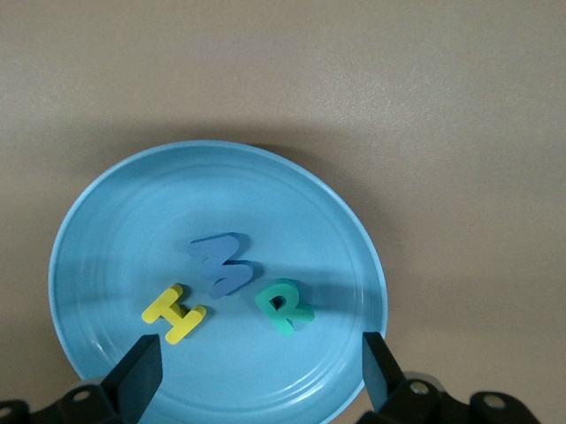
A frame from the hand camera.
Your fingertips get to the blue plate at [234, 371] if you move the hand 2.2 centimetres left, 5.4 centimetres down and 5.9 centimetres forward.
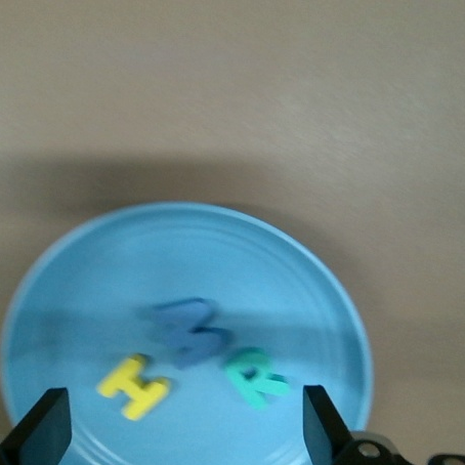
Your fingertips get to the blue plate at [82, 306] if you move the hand 6.3 centimetres left, 1.9 centimetres up and 6.4 centimetres forward.
